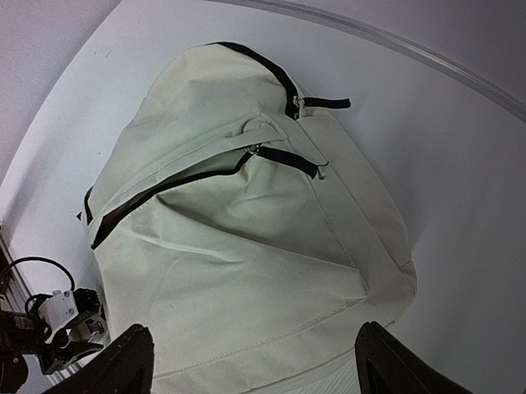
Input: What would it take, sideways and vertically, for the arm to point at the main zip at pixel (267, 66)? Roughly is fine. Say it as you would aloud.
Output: Right: nine millimetres, up: eighty-nine millimetres
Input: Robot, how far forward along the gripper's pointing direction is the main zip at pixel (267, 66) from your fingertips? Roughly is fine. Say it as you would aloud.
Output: Two hundred fifty millimetres
